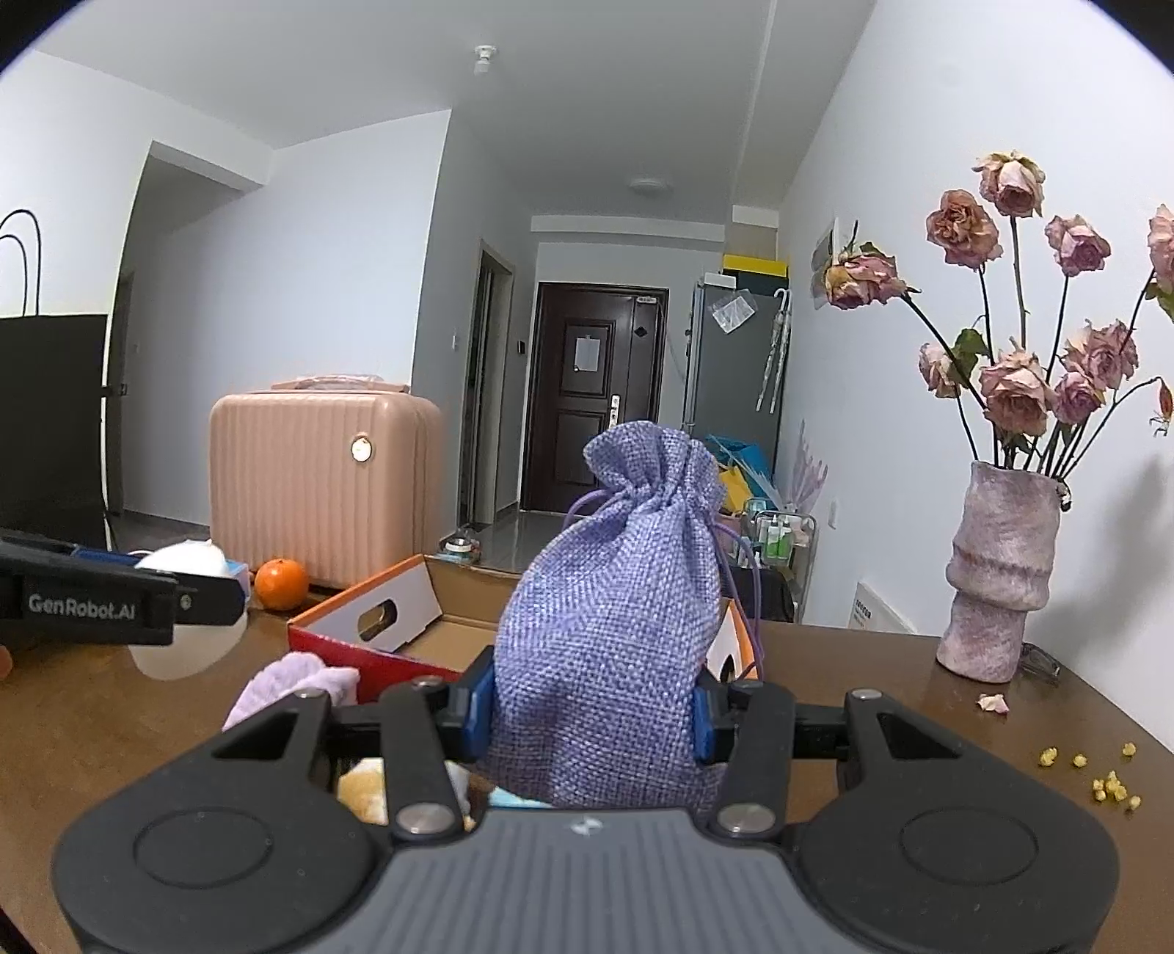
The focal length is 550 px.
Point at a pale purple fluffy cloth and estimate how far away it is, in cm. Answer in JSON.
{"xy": [299, 671], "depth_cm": 31.0}
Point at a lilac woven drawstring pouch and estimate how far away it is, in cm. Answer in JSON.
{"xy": [609, 624], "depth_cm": 11.8}
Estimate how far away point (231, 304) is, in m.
2.755
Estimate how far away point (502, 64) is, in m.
1.909
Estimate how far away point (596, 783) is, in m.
0.107
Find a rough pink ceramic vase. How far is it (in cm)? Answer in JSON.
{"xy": [1004, 541], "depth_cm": 45.5}
